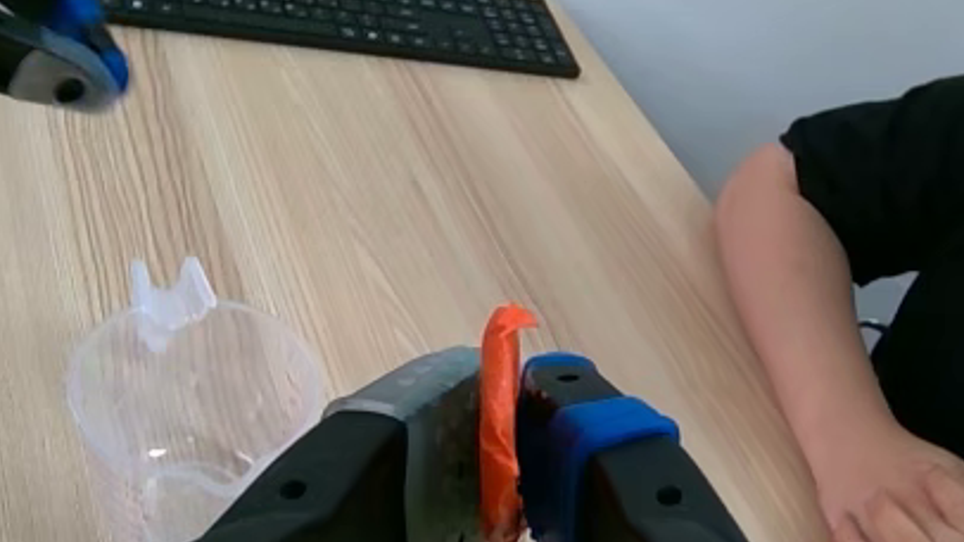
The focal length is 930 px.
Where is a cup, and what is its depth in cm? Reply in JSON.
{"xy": [191, 388], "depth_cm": 41.5}
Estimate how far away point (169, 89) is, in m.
0.614
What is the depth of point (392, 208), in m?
0.619
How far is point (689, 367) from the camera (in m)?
0.621
